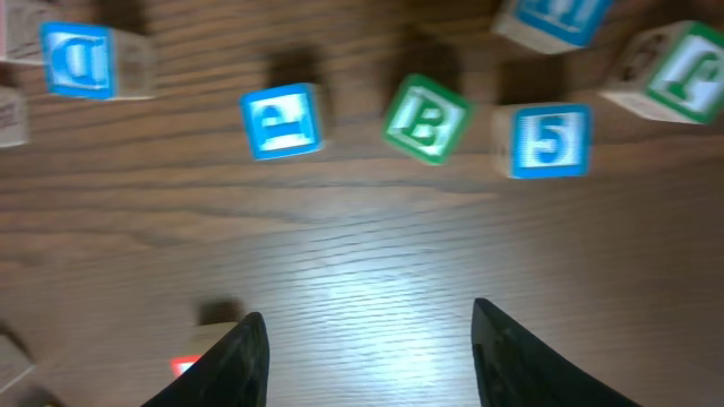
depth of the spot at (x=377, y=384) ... 23.2 cm.
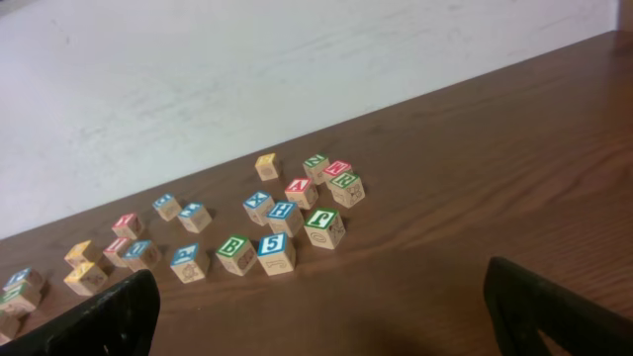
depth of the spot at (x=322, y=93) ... 58.5 cm.
